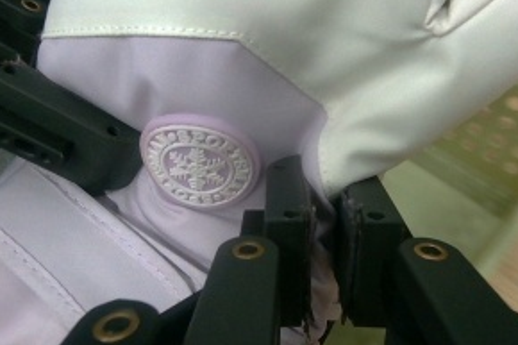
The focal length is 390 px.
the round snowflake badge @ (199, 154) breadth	2.6 cm
